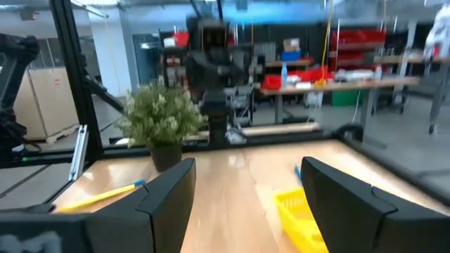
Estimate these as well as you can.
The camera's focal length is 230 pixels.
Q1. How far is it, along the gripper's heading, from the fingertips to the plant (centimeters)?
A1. 36.6

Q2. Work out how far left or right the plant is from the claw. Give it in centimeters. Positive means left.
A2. +14.6

